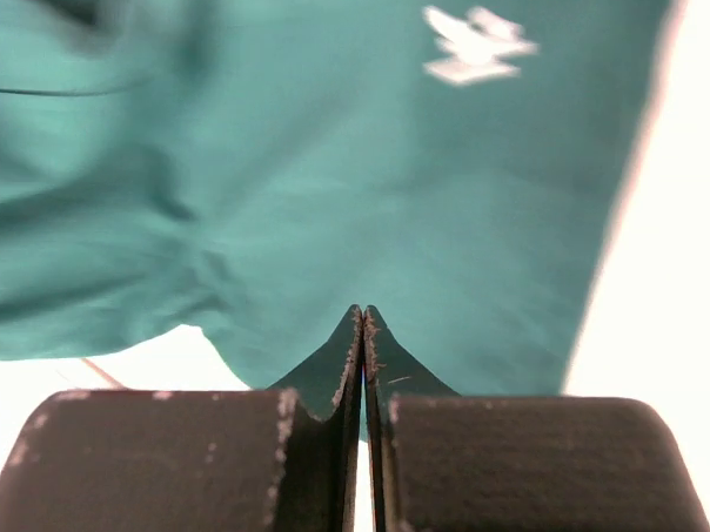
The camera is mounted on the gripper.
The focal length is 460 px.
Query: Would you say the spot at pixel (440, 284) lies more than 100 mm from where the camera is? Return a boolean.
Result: true
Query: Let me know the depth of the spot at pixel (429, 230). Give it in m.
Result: 0.253 m, roughly.
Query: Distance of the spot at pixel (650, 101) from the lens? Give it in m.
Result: 0.177 m, roughly.
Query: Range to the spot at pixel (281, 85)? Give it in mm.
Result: Estimated at 257 mm.
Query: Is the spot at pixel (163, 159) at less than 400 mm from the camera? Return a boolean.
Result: true
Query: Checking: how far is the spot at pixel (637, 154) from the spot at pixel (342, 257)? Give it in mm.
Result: Around 166 mm.
